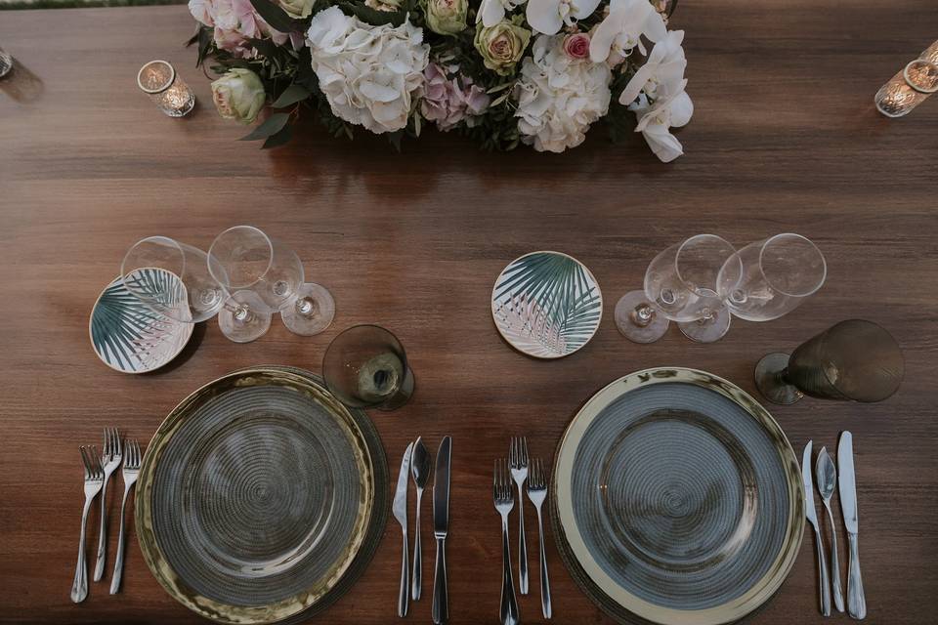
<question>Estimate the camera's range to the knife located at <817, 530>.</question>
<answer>76.8 cm.</answer>
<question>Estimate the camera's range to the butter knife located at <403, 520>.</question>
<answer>77.3 cm.</answer>
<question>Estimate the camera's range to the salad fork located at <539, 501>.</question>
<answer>77.8 cm.</answer>
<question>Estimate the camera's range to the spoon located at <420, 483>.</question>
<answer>78.3 cm.</answer>
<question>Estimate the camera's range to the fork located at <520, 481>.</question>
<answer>78.3 cm.</answer>
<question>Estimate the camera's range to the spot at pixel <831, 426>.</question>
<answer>80.1 cm.</answer>
